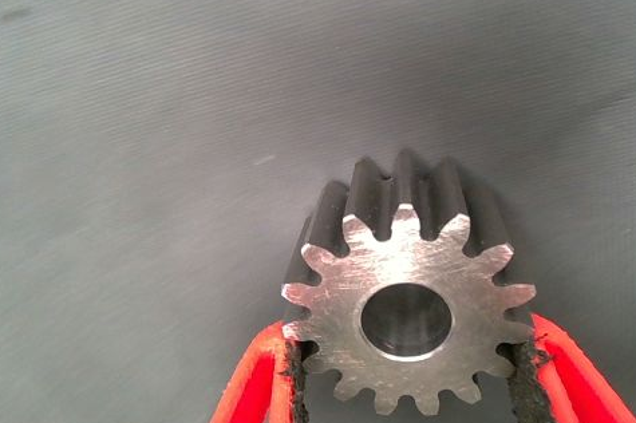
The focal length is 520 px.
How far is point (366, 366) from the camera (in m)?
0.087
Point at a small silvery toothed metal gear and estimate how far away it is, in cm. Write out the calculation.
Position in the image: (395, 276)
Endpoints: (298, 245), (529, 327)
Size in pixels = sqrt((529 - 298)^2 + (327 - 245)^2) = 245 px
Real size: about 3.9 cm
Distance from the camera = focal length * real size / size in pixels = 520 * 3.9 / 245 = 8.3 cm
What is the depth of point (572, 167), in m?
0.098
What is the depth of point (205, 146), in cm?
10.2
